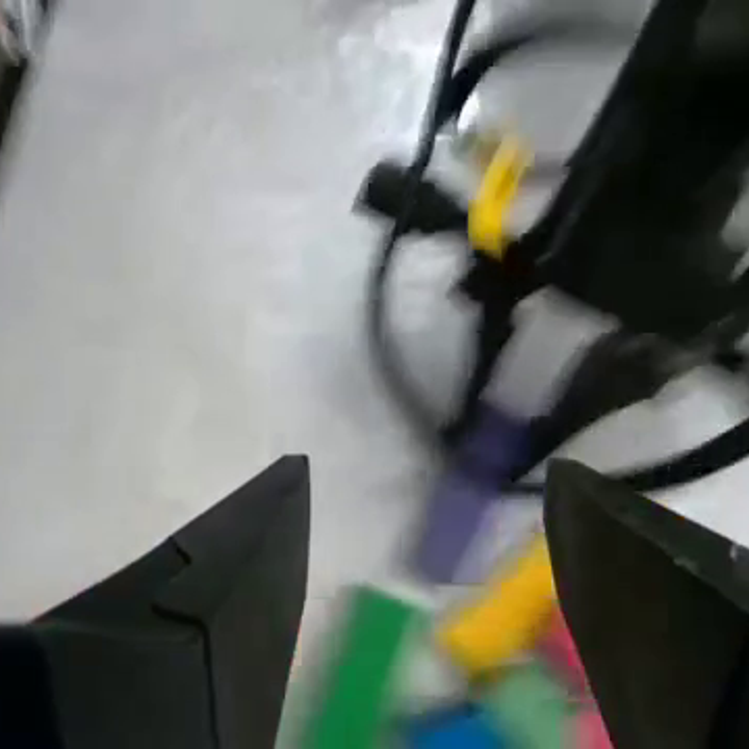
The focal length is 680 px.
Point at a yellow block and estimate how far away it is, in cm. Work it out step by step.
Pixel: (496, 627)
Endpoints: (487, 586), (535, 640)
Span in the image = sqrt((535 - 487)^2 + (640 - 586)^2) = 72 px
Actual span: about 2.7 cm
Distance from the camera = focal length * actual span / span in the image = 680 * 2.7 / 72 = 25.5 cm
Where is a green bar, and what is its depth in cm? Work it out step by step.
Pixel: (360, 658)
Endpoints: (331, 665), (392, 687)
Span in the image = sqrt((392 - 331)^2 + (687 - 665)^2) = 65 px
Actual span: about 2.4 cm
Distance from the camera = focal length * actual span / span in the image = 680 * 2.4 / 65 = 25.1 cm
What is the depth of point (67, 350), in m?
0.32
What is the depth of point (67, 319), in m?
0.33
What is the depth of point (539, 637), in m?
0.26
